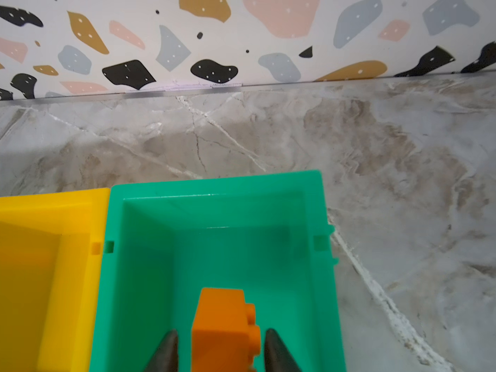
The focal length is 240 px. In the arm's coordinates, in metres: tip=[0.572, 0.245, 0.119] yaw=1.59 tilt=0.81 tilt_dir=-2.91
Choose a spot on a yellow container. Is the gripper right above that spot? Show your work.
Yellow container: pixel (10, 291)
Where the gripper would land: (222, 343)
Error right in the image ≈ -0.189 m
Error up in the image ≈ 0.018 m
Image right, in the arm's axes = (cos(yaw), sin(yaw)) = (cos(1.59), sin(1.59)) = (-0.019, 1.000)
Image up, in the arm's axes = (-sin(yaw), cos(yaw)) = (-1.000, -0.019)
Move = error right * image right + error up * image up = -0.189 * (-0.019, 1.000) + 0.018 * (-1.000, -0.019) = (-0.014, -0.189) m
Goal = tip + move = (0.572, 0.245) + (-0.014, -0.189) = (0.558, 0.056) m
Length of the move = sqrt((-0.014)^2 + (-0.189)^2) = 0.190 m
Lined up (within 0.02 m)? 0.190 >= 0.02, so no
